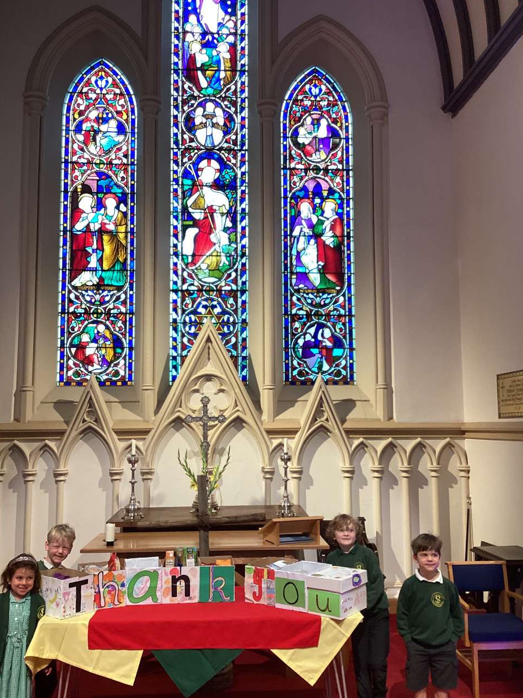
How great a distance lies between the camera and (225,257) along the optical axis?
705cm

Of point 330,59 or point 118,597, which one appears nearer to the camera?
point 118,597

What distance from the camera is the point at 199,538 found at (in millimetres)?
4035

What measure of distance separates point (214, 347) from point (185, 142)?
7.70 feet

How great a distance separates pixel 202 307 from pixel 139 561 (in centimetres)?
377

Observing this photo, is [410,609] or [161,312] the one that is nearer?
[410,609]

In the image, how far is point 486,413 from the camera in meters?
6.12

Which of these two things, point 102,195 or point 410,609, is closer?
point 410,609

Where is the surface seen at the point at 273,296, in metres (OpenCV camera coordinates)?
(0.12, -0.53, 6.80)

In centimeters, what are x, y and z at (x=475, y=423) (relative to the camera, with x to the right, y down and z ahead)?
(199, 69, 626)

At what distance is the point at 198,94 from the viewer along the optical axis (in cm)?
723

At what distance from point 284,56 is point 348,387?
3529mm

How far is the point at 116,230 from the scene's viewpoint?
6.98 metres

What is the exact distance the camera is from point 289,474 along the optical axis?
20.6 feet

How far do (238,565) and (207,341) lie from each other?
2.37 m

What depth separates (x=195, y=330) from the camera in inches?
273

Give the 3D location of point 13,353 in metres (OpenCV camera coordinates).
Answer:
(-2.37, 0.04, 6.46)

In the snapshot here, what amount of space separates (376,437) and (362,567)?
2.76 meters

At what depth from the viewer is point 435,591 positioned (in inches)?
141

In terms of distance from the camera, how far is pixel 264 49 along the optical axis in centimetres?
714

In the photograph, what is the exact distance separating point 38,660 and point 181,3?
6.62 m
